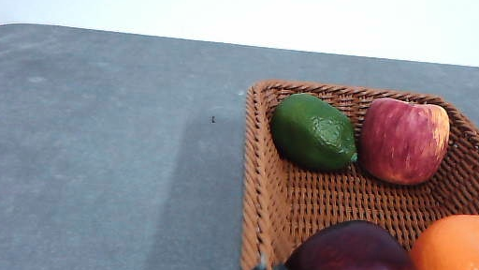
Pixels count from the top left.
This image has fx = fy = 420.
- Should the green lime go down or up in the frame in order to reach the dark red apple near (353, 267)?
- down
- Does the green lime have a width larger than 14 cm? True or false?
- false
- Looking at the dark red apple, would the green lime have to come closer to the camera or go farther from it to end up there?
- closer
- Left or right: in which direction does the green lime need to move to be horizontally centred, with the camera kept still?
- left
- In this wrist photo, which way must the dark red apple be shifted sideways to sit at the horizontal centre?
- left
